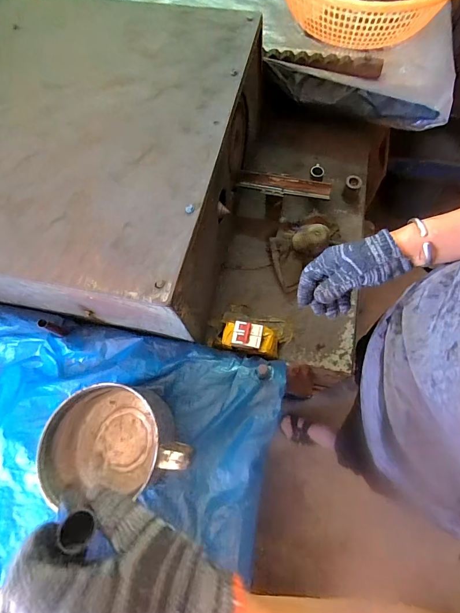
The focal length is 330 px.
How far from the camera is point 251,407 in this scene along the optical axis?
0.483 m

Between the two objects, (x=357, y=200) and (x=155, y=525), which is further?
(x=357, y=200)

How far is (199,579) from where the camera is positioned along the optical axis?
223 mm

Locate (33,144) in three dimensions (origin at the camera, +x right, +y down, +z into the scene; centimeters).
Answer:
(-27.8, -23.5, 45.9)

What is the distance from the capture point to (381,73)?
0.588m

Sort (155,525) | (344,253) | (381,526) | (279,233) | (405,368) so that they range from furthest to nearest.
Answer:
(381,526), (279,233), (344,253), (405,368), (155,525)

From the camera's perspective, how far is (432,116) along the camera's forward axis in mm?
588

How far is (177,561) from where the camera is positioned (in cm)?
22.5

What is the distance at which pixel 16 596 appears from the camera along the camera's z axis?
0.206 metres

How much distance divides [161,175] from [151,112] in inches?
4.66

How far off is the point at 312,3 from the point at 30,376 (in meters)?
0.810

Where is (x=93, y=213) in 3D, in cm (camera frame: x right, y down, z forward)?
(-17.6, -12.5, 42.6)

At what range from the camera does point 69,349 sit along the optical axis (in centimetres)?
51.7

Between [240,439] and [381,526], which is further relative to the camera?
[381,526]

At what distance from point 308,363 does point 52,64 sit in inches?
25.46

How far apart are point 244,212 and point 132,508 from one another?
530 millimetres

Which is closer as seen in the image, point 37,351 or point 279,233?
point 37,351

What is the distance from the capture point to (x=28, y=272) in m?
0.399

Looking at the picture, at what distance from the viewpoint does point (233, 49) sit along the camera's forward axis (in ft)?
1.624

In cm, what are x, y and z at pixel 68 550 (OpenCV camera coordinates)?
(-10.1, 15.2, 23.6)

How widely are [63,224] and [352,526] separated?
1209mm

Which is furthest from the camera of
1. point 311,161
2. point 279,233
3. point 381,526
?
point 381,526

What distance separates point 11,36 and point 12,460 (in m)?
0.685
